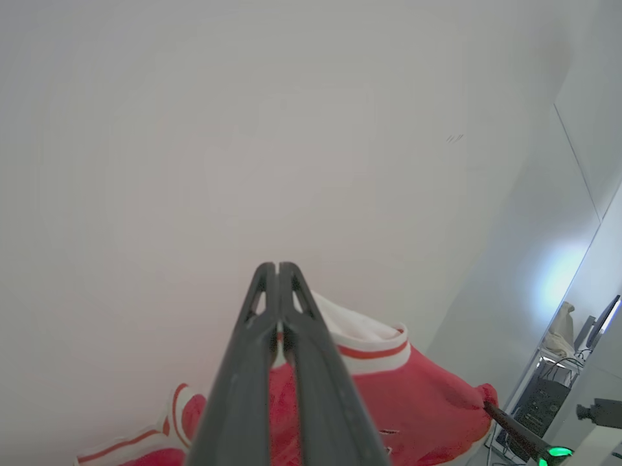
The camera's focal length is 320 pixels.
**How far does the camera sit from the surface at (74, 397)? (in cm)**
Roughly 29.2 centimeters

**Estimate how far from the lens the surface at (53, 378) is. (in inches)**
Roughly 10.9 inches

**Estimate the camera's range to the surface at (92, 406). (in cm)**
Roughly 30.5 centimeters

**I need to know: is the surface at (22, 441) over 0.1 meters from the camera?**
Yes

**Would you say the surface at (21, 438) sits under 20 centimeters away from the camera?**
No

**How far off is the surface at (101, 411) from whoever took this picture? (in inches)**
Roughly 12.3 inches

